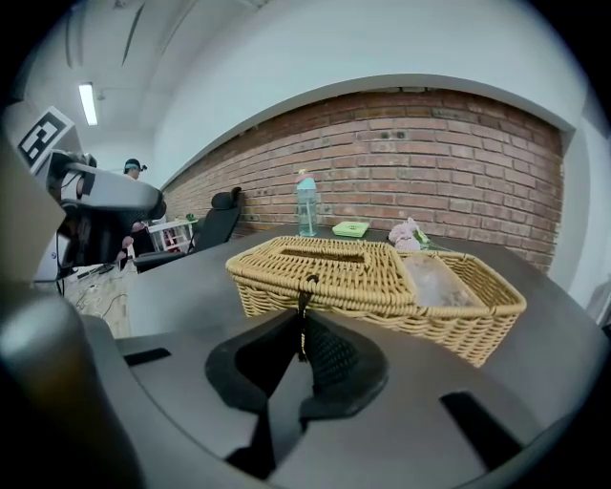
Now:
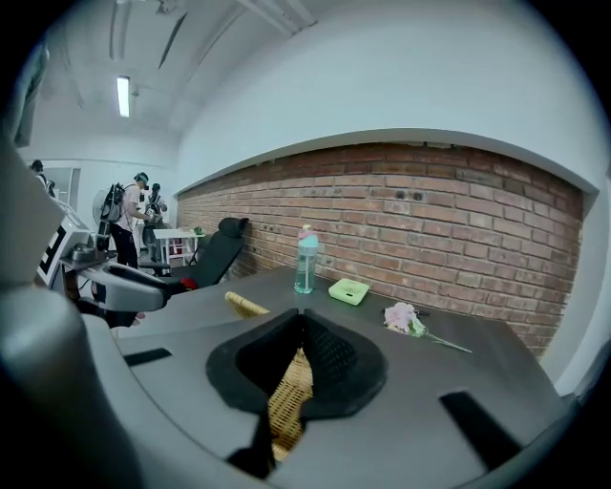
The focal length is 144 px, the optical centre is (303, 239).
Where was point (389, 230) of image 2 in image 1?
[379, 168]
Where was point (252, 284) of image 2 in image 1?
[256, 239]
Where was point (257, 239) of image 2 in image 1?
[252, 206]
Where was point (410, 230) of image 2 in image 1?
[399, 165]
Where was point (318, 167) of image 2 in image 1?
[303, 123]
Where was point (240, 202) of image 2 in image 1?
[228, 176]
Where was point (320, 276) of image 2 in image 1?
[321, 225]
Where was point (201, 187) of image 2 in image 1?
[185, 174]
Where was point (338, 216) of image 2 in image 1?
[329, 164]
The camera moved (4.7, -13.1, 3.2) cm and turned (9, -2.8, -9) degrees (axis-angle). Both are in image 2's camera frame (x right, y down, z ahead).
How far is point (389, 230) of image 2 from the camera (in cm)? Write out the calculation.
In image 1: (379, 168)
Lens distortion: too large to triangulate
Depth: about 56.2 cm
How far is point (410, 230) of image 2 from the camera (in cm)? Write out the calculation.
In image 1: (399, 165)
Lens distortion: too large to triangulate
Depth: about 51.1 cm
